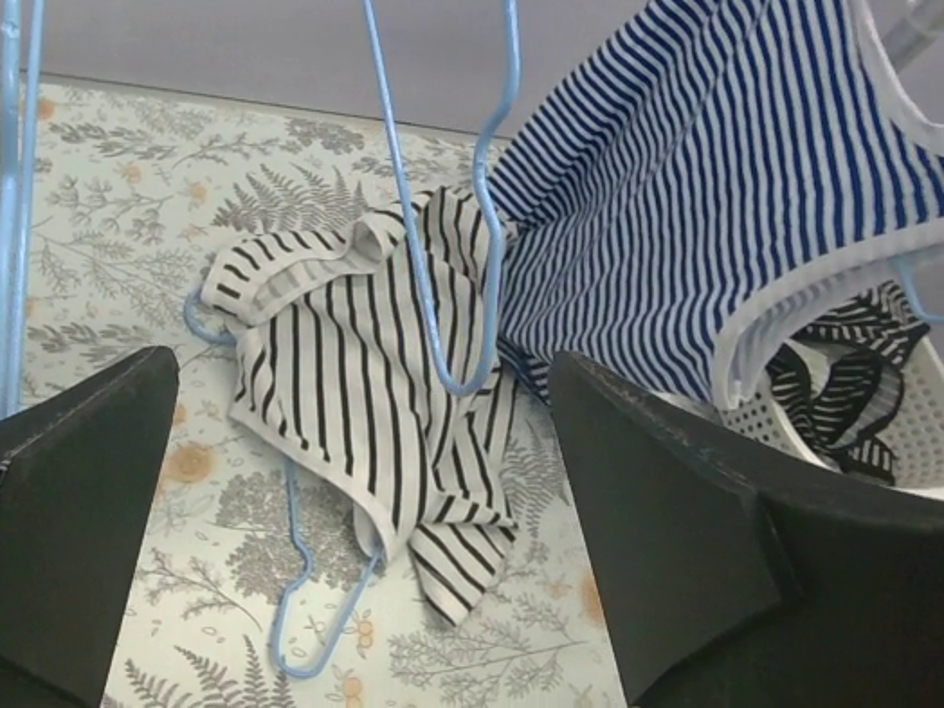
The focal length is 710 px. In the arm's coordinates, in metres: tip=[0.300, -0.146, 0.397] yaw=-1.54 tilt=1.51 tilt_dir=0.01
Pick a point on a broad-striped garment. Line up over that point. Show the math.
Broad-striped garment: at (728, 175)
Going straight down, the gripper lands at: (160, 644)
Gap right in the picture ≈ 0.268 m
Gap up in the picture ≈ 0.233 m
Picture right, in the arm's axes = (cos(yaw), sin(yaw)) = (cos(-1.54), sin(-1.54)) = (0.031, -1.000)
Picture up, in the arm's axes = (-sin(yaw), cos(yaw)) = (1.000, 0.031)
Move = gap right * picture right + gap up * picture up = 0.268 * (0.031, -1.000) + 0.233 * (1.000, 0.031) = (0.241, -0.261) m
Goal = tip + move = (0.300, -0.146) + (0.241, -0.261) = (0.541, -0.407) m
Distance to move = sqrt(0.241^2 + (-0.261)^2) = 0.355 m
Lined up before the move (within 0.02 m)? 0.355 >= 0.02, so no
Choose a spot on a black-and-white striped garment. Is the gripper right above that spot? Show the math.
Black-and-white striped garment: at (339, 388)
Going straight down, the gripper lands at: (160, 644)
Gap right in the picture ≈ 0.100 m
Gap up in the picture ≈ 0.178 m
Picture right, in the arm's axes = (cos(yaw), sin(yaw)) = (cos(-1.54), sin(-1.54)) = (0.031, -1.000)
Picture up, in the arm's axes = (-sin(yaw), cos(yaw)) = (1.000, 0.031)
Move = gap right * picture right + gap up * picture up = 0.100 * (0.031, -1.000) + 0.178 * (1.000, 0.031) = (0.181, -0.094) m
Goal = tip + move = (0.300, -0.146) + (0.181, -0.094) = (0.481, -0.240) m
Distance to move = sqrt(0.181^2 + (-0.094)^2) = 0.204 m
Lined up (within 0.02 m)? 0.204 >= 0.02, so no
